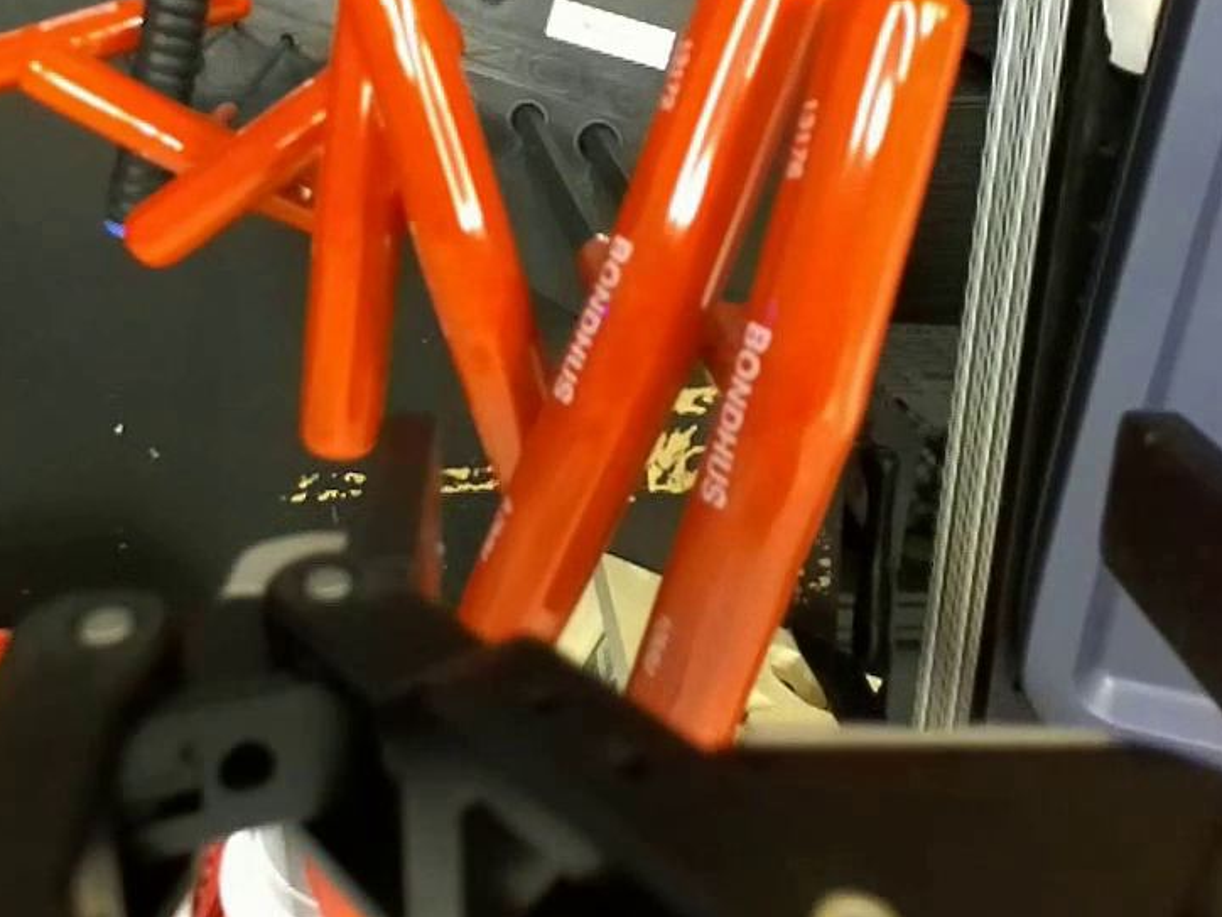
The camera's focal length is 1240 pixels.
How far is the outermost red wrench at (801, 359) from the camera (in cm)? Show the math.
Actual size ≈ 1.9 cm
Endpoints: (738, 341), (872, 380)
Size in pixels = √((872 - 738)² + (380 - 341)²) = 140 px
Distance from the camera = focal length · actual size / size in pixels = 1240 · 1.9 / 140 = 16.8 cm
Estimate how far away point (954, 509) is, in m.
0.48
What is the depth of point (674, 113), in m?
0.18
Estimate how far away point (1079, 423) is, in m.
0.39
